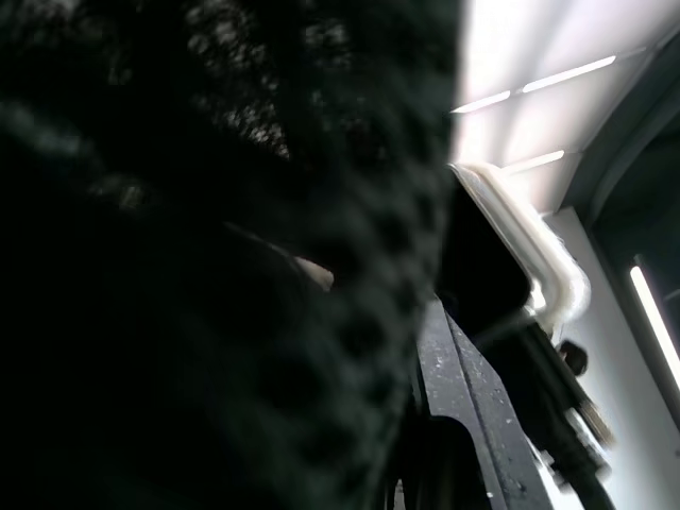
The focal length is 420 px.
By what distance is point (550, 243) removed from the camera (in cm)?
10.5

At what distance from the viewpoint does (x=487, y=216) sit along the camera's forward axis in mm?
107

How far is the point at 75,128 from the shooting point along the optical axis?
0.063 meters

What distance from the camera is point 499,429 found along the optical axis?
0.067 m

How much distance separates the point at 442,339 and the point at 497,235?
0.109 ft

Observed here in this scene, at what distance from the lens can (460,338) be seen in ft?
0.294

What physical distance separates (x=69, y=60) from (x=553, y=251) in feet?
0.347

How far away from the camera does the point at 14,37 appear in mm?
62

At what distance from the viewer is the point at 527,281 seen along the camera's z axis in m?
0.093

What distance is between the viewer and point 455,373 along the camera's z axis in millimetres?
76

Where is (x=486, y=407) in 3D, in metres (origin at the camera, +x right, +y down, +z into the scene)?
(0.024, 0.025, 0.070)

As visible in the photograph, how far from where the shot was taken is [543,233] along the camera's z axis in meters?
0.106

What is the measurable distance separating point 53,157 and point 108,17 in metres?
0.023

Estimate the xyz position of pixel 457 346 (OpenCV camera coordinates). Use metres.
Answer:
(0.024, 0.018, 0.085)

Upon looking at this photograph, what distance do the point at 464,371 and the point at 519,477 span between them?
0.066 ft

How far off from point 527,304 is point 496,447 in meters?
0.037

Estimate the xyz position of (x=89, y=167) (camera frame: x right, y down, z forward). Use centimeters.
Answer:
(-3.9, -1.4, 6.4)

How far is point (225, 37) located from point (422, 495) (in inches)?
3.07
